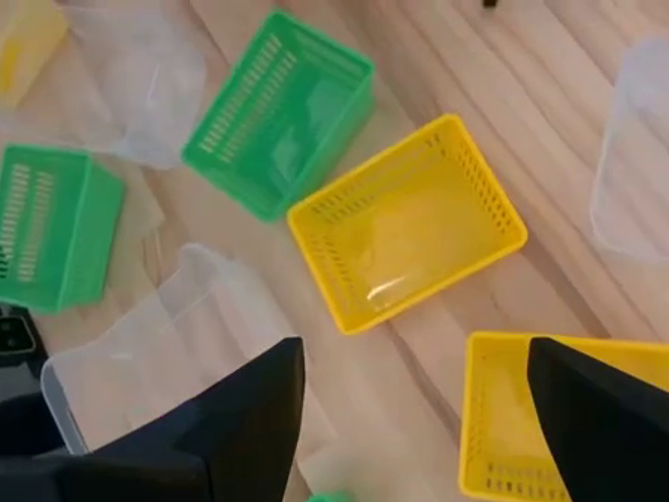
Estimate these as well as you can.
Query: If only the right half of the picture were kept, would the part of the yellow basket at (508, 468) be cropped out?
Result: no
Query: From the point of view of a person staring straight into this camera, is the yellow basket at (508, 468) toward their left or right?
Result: left
